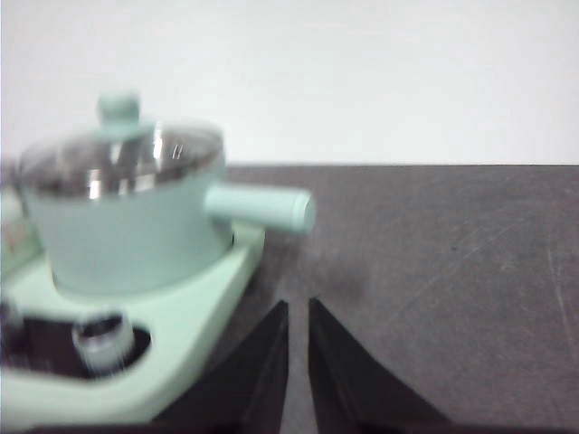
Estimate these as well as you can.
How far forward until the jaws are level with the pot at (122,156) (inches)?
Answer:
8.6
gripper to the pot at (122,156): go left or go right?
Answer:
left
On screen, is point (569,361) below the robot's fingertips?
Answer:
yes
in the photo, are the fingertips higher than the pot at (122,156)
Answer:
no
